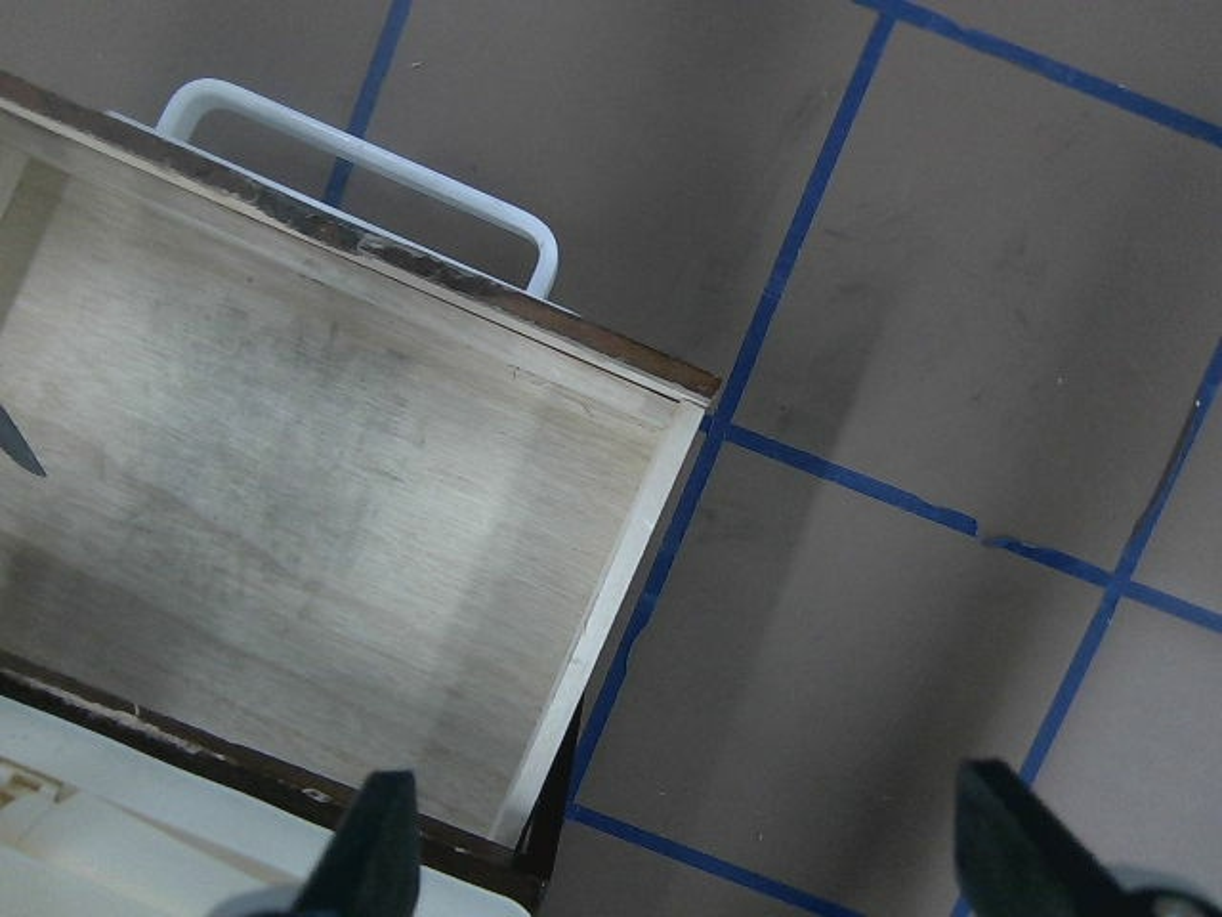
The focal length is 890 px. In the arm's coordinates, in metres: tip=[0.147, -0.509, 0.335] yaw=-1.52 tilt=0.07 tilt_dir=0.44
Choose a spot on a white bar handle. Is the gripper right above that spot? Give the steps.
White bar handle: pixel (201, 96)
Where the gripper would land: (657, 538)
Gap right in the image ≈ -0.175 m
Gap up in the image ≈ 0.197 m
Image right, in the arm's axes = (cos(yaw), sin(yaw)) = (cos(-1.52), sin(-1.52)) = (0.051, -0.999)
Image up, in the arm's axes = (-sin(yaw), cos(yaw)) = (0.999, 0.051)
Move = gap right × image right + gap up × image up = -0.175 × (0.051, -0.999) + 0.197 × (0.999, 0.051) = (0.188, 0.185) m
Target = tip + move = (0.147, -0.509) + (0.188, 0.185) = (0.335, -0.324) m
Length of the move = √(0.188² + 0.185²) = 0.264 m
Lined up (within 0.02 m)? 0.264 ≥ 0.02, so no
